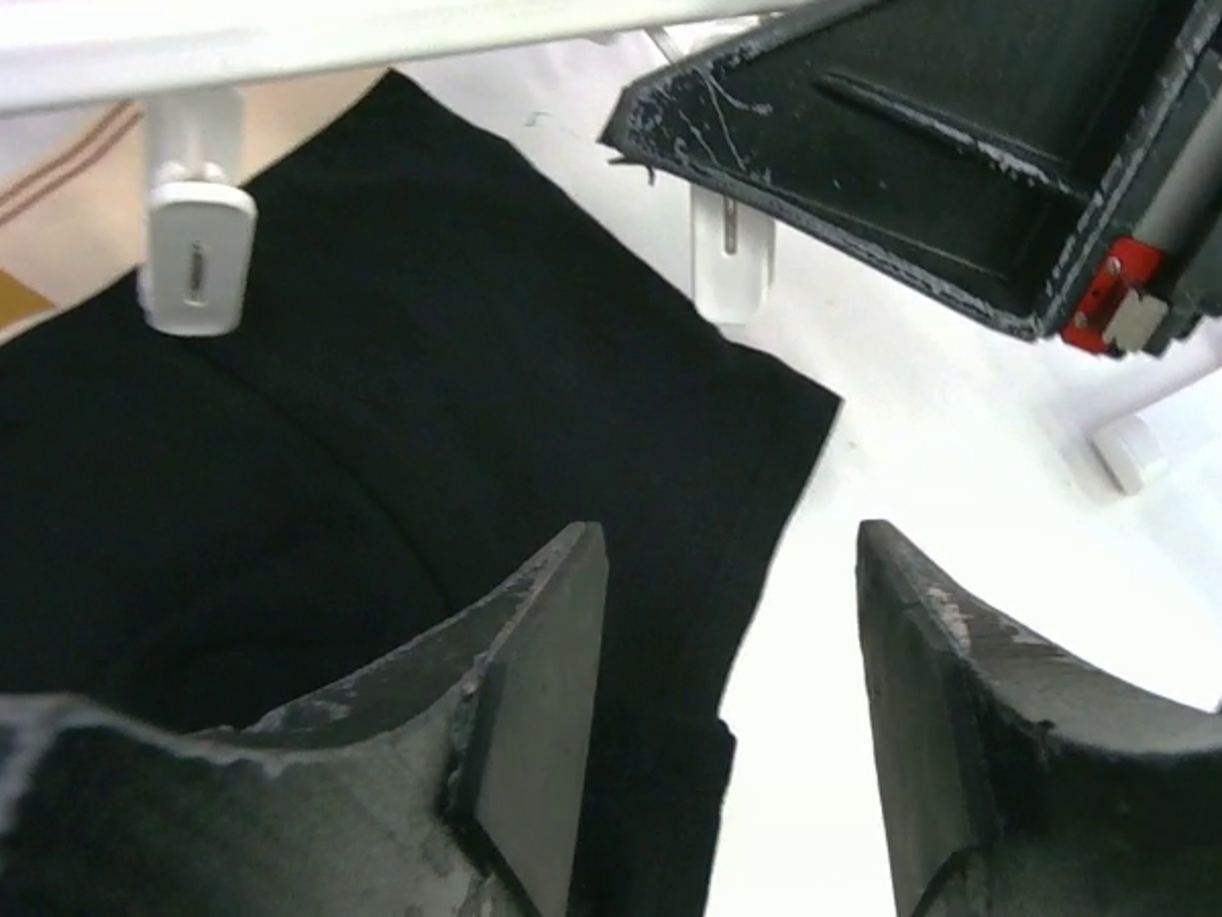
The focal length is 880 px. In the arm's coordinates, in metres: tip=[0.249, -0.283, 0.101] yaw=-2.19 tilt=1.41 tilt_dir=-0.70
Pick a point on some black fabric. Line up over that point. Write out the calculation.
Black fabric: pixel (180, 518)
Going straight down, the gripper lands at: (565, 662)
Error right in the image ≈ -0.089 m
Error up in the image ≈ 0.019 m
Image right, in the arm's axes = (cos(yaw), sin(yaw)) = (cos(-2.19), sin(-2.19)) = (-0.580, -0.814)
Image up, in the arm's axes = (-sin(yaw), cos(yaw)) = (0.814, -0.580)
Move = error right × image right + error up × image up = -0.089 × (-0.580, -0.814) + 0.019 × (0.814, -0.580) = (0.067, 0.061) m
Target = tip + move = (0.249, -0.283) + (0.067, 0.061) = (0.316, -0.222) m
Distance to move = √(0.067² + 0.061²) = 0.091 m
Already lined up (within 0.02 m)? 0.091 ≥ 0.02, so no
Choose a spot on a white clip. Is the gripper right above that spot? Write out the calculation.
White clip: pixel (198, 202)
Going straight down, the gripper lands at: (565, 662)
Error right in the image ≈ -0.091 m
Error up in the image ≈ 0.041 m
Image right, in the arm's axes = (cos(yaw), sin(yaw)) = (cos(-2.19), sin(-2.19)) = (-0.580, -0.814)
Image up, in the arm's axes = (-sin(yaw), cos(yaw)) = (0.814, -0.580)
Move = error right × image right + error up × image up = -0.091 × (-0.580, -0.814) + 0.041 × (0.814, -0.580) = (0.086, 0.050) m
Target = tip + move = (0.249, -0.283) + (0.086, 0.050) = (0.335, -0.233) m
Distance to move = √(0.086² + 0.050²) = 0.099 m
Lined up (within 0.02 m)? 0.099 ≥ 0.02, so no
